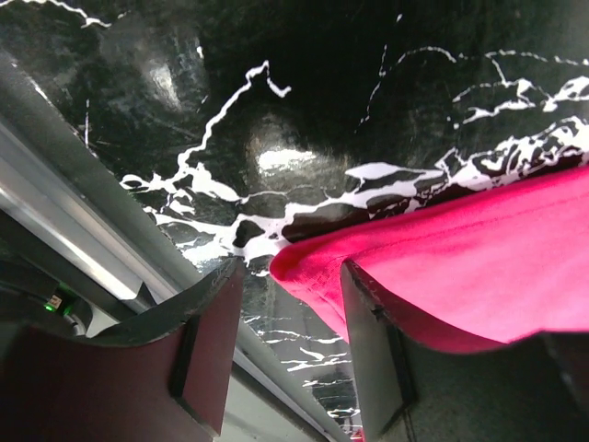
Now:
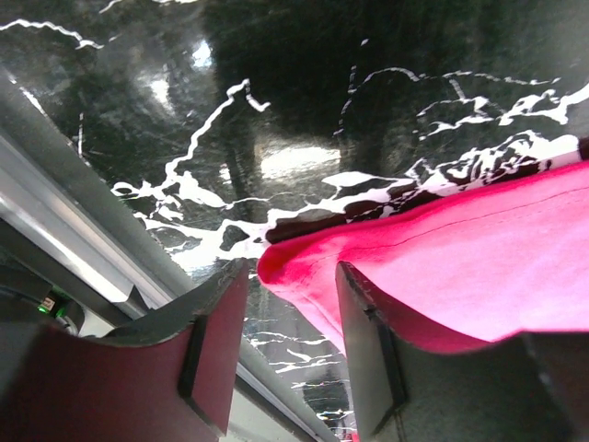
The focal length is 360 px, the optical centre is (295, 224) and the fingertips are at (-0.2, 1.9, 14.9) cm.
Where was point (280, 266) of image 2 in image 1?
[296, 263]
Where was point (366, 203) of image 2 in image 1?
[391, 197]
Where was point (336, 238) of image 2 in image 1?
[357, 235]
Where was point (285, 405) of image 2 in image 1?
[296, 403]
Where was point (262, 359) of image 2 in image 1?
[274, 357]
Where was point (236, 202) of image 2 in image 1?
[251, 195]
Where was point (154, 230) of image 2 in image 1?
[164, 225]
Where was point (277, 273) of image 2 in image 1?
[292, 271]
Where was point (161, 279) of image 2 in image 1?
[171, 276]
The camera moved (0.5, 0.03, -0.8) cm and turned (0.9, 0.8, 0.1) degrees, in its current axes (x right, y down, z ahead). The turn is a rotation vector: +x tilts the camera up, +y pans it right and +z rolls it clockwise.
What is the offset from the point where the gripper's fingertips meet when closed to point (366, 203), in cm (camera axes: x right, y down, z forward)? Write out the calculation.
In image 1: (391, 197)
Lens distortion: small
With the camera's turn undone = (391, 197) rotated by (-0.9, -0.8, -0.1) degrees = (385, 203)
Shift in x = 385 - 366 = 19 px
Pixels from centre = 385 - 295 = 90 px
Depth = (focal length × move right - pixels from centre × move ahead) / shift = (360 × 0.5 - 90 × (-0.8)) / 19 = (180 - (-72)) / 19 = 252 / 19 = 13.3 cm
Right of the camera = (x - centre x) × depth / focal length = (366 - 295) × 13.3 / 360 = 2.6 cm
Down from the camera = (y - centre y) × depth / focal length = (203 - 224) × 13.3 / 360 = -0.8 cm
From the fingertips = (right, down, depth) - fingertips = (2.6, -0.8, 13.3) - (-0.2, 1.9, 14.9) = (2.8, -2.7, -1.6) cm
Between the fingers? no
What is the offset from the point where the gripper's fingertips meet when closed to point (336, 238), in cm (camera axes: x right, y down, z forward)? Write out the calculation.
In image 1: (357, 235)
Lens distortion: small
With the camera's turn undone = (357, 235) rotated by (-0.9, -0.8, -0.1) degrees = (352, 241)
Shift in x = 352 - 336 = 16 px
Pixels from centre = 352 - 295 = 57 px
Depth = (focal length × move right - pixels from centre × move ahead) / shift = (360 × 0.5 - 57 × (-0.8)) / 16 = (180 - (-45.6)) / 16 = 225.6 / 16 = 14.1 cm
Right of the camera = (x - centre x) × depth / focal length = (336 - 295) × 14.1 / 360 = 1.6 cm
Down from the camera = (y - centre y) × depth / focal length = (238 - 224) × 14.1 / 360 = 0.5 cm
From the fingertips = (right, down, depth) - fingertips = (1.6, 0.5, 14.1) - (-0.2, 1.9, 14.9) = (1.8, -1.4, -0.8) cm
Between the fingers? maybe
